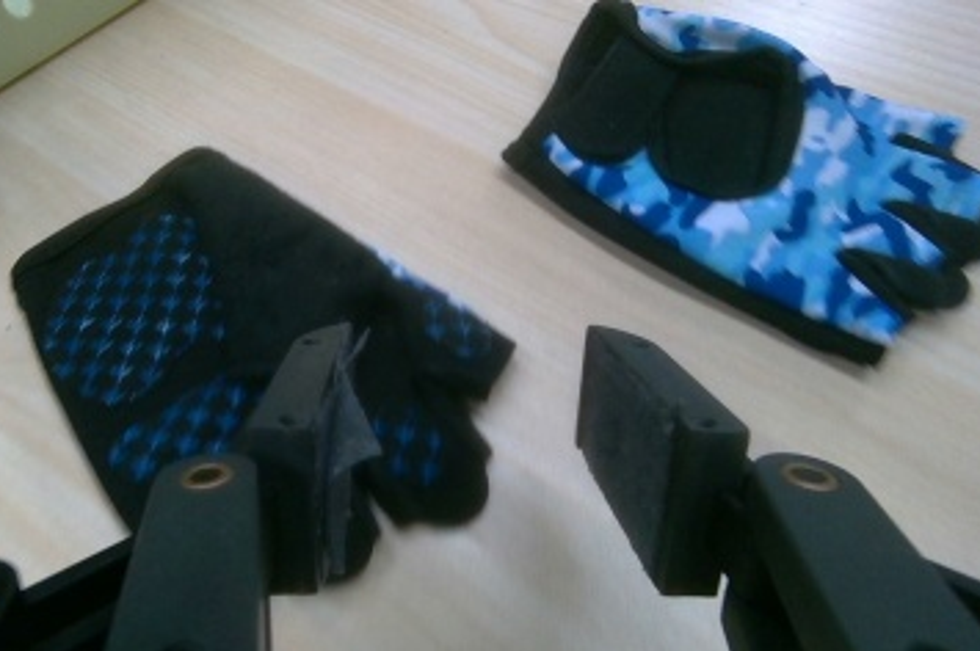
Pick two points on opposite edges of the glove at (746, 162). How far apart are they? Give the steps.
Real span ≈ 12.0 cm
Endpoints: (562, 65), (965, 277)
Span in the image = √((965 − 562)² + (277 − 65)²) = 455 px
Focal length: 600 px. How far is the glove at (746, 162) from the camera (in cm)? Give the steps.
Distance = focal length × real span / span in the image = 600 × 12.0 / 455 = 15.8 cm
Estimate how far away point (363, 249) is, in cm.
15.2
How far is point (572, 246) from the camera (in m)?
0.165
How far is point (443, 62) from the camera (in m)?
0.209
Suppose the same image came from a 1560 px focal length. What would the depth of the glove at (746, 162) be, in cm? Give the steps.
Distance = focal length × real span / span in the image = 1560 × 12.0 / 455 = 41.1 cm
